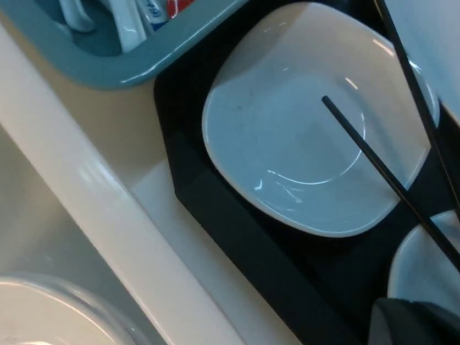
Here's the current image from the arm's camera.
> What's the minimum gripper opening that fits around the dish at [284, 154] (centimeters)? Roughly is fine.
approximately 13 cm
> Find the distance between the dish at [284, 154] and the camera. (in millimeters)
approximately 300 mm
